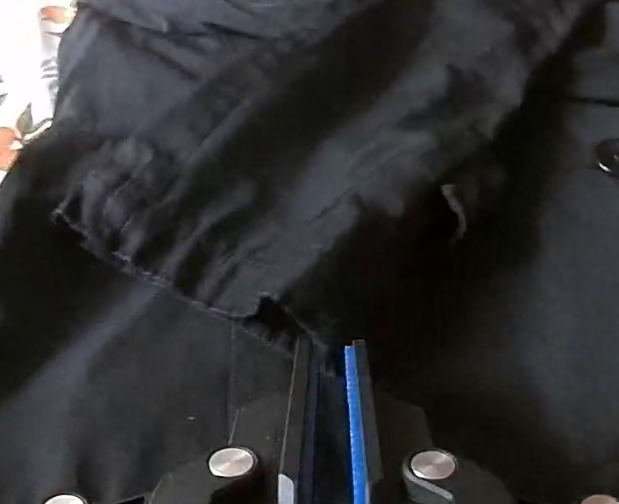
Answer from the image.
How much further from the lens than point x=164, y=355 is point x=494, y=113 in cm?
6.0 cm.

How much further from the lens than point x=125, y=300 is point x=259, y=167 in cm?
3.0 cm.

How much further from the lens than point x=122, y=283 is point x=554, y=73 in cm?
7.2 cm.

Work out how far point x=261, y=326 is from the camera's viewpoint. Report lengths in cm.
14.4 cm.

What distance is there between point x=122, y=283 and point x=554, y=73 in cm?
21.2 cm.

